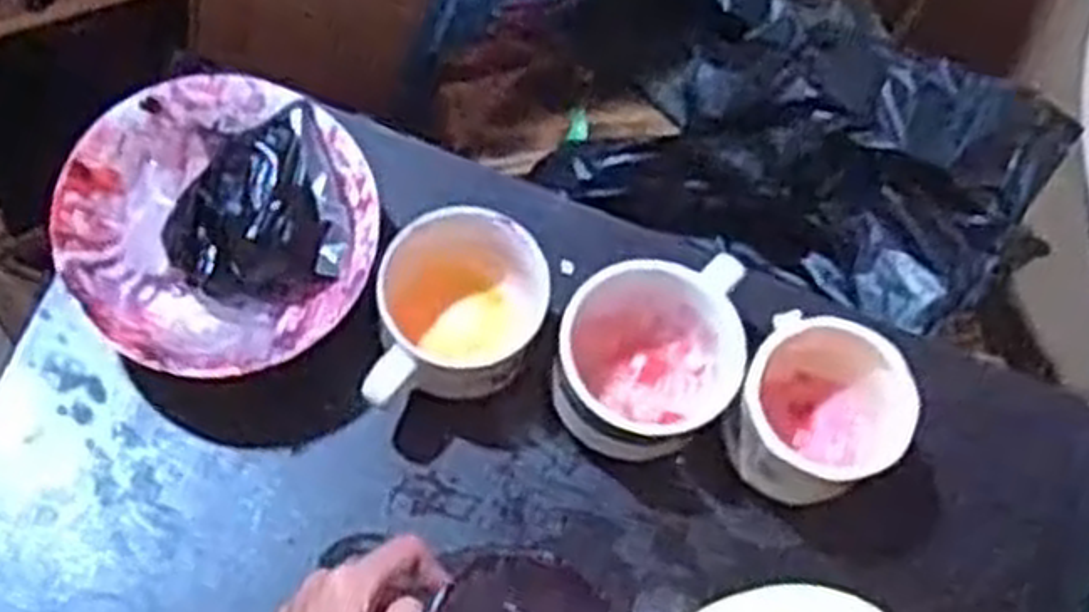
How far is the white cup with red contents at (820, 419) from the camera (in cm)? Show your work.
Edge pixels: (722, 419), (920, 419)
Physical span ≈ 9.6 cm
Span in the image = 920 − 722 = 198 px
Focal length ≈ 1280 px
Distance = focal length × physical span ÷ span in the image = 1280 × 9.6 ÷ 198 = 62.1 cm
